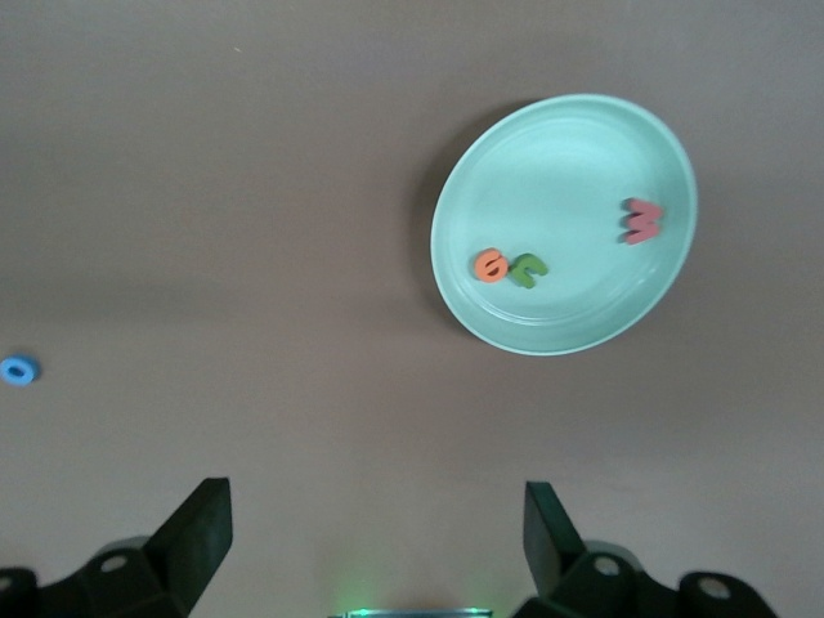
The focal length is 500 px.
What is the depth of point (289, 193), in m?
0.362
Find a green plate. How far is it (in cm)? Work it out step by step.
Position in the image: (567, 168)
Endpoints: (463, 325), (663, 125)
Apparent span = sqrt((663 - 463)**2 + (325 - 125)**2) = 283 px
Real span ~ 19.9 cm
Depth = focal length * real span / apparent span = 500 * 19.9 / 283 = 35.2 cm
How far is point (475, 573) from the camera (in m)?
0.567
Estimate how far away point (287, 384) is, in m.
0.435
